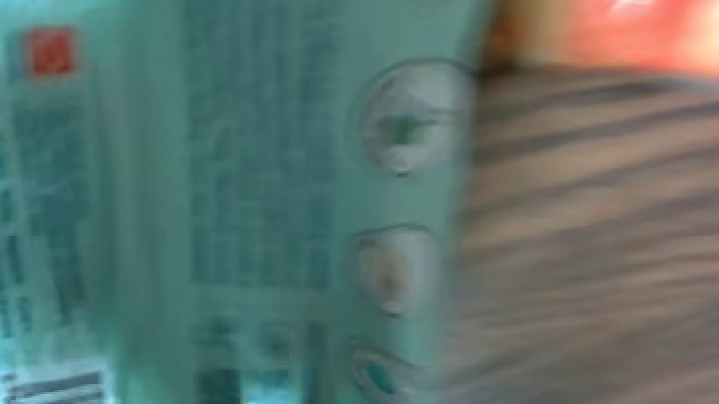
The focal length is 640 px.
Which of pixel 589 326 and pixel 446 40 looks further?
pixel 589 326

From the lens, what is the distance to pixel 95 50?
0.090 meters

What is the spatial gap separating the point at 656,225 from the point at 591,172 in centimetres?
1.5

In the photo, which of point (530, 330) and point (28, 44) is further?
point (530, 330)

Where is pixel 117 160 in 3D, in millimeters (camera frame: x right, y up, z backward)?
(-38, 6, -95)

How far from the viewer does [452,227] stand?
10.7 centimetres

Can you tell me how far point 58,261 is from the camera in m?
0.099

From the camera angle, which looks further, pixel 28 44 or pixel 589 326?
pixel 589 326

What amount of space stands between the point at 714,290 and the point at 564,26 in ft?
0.175

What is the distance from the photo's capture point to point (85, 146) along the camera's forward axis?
0.094m

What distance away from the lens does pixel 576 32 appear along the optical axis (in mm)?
99

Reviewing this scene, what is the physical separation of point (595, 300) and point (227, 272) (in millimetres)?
63

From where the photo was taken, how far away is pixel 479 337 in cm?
11.4

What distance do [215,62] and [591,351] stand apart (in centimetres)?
8.1

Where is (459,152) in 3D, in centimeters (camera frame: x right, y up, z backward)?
(1.5, 0.8, -10.3)

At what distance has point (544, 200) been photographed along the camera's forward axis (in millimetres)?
107

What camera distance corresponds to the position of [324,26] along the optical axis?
0.304ft

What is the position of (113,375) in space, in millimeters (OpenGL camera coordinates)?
(-43, -30, -106)

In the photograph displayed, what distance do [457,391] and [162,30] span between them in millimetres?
79

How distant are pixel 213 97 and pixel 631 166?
0.218 feet

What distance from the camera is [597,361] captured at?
4.64 inches
